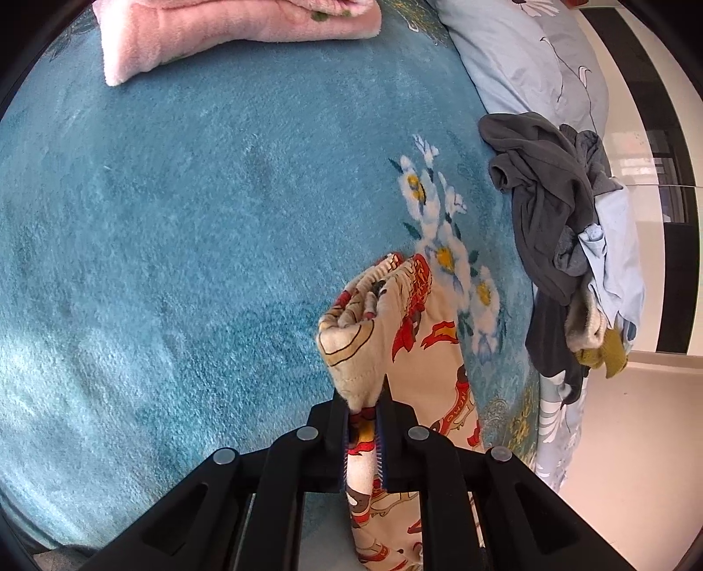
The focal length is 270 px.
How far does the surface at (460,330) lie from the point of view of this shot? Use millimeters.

Approximately 238 millimeters.

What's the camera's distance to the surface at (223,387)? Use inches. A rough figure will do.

5 inches from the camera.

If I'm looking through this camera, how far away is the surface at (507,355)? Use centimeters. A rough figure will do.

Looks like 31 centimeters.

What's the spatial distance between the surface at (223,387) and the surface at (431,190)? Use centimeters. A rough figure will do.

approx 21 centimeters

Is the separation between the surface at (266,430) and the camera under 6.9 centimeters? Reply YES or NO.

NO

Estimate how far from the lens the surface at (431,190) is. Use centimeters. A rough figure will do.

About 21 centimeters.

